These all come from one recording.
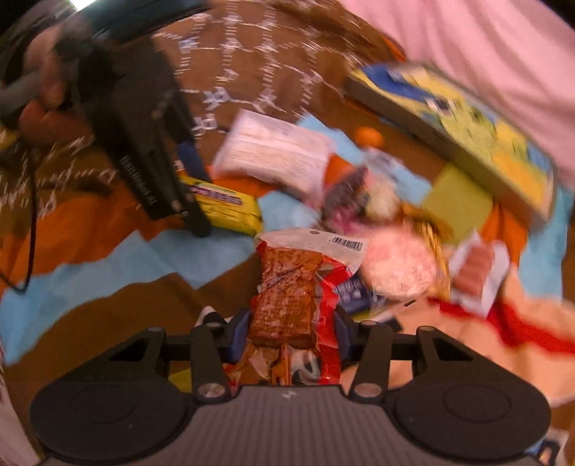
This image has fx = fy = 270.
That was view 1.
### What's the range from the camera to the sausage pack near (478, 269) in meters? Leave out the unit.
0.225

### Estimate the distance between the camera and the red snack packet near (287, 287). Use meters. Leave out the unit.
0.143

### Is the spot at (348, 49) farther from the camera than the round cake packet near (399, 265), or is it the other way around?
spot at (348, 49)

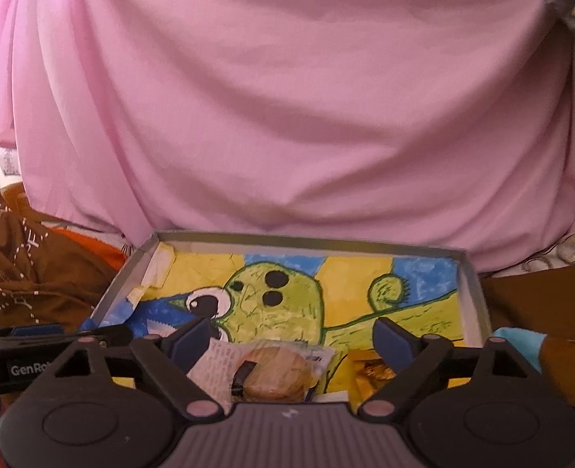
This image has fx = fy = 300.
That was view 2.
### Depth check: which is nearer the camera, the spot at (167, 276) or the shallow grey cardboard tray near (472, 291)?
shallow grey cardboard tray near (472, 291)

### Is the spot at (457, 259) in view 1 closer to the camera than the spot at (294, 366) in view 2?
no

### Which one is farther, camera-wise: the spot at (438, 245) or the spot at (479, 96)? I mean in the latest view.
spot at (438, 245)

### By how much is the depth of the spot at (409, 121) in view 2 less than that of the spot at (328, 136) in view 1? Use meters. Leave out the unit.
0.053

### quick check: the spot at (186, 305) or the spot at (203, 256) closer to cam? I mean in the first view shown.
spot at (186, 305)

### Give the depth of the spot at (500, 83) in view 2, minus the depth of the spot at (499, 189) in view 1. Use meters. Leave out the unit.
-0.033

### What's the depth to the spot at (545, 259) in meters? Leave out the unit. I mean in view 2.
0.223

